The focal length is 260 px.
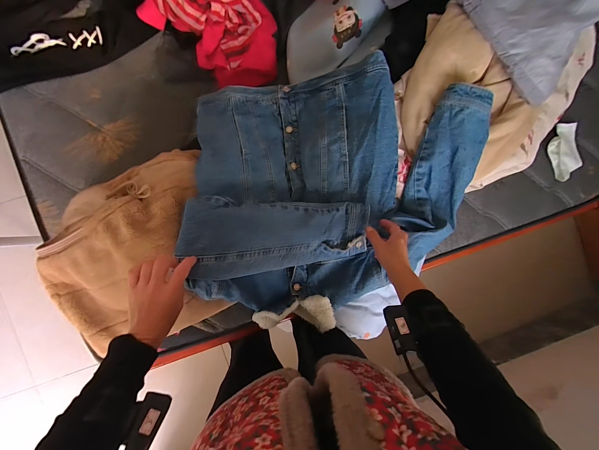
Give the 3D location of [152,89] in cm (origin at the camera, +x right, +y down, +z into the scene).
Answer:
(-40.4, -37.1, 72.0)

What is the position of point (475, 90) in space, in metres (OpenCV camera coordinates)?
(0.377, -0.286, 0.560)

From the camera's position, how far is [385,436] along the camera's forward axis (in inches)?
7.50

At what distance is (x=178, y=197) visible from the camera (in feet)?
1.691

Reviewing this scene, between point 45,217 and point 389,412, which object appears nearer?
point 389,412

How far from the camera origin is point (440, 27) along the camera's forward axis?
0.583 m

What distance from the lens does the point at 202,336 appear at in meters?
0.750

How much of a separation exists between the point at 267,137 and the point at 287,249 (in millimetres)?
274

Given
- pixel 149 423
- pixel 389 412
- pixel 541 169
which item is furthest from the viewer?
pixel 541 169

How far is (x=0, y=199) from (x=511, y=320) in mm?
2425

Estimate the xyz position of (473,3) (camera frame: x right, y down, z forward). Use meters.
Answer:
(0.373, -0.473, 0.560)

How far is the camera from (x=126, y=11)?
66.3cm

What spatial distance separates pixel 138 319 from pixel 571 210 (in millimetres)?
1312

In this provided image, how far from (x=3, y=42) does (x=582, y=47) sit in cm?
154.5

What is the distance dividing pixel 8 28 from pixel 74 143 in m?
0.318

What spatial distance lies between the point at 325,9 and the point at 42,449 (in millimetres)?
982

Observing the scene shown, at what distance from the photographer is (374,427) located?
0.193 meters

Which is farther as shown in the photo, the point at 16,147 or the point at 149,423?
the point at 16,147

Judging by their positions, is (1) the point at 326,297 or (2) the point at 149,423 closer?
(2) the point at 149,423

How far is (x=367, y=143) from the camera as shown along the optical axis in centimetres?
57.9

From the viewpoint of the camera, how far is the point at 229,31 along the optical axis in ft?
2.210

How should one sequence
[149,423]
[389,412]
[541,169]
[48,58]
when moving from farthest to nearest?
[541,169]
[48,58]
[149,423]
[389,412]

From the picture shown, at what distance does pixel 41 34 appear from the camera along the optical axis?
661 millimetres
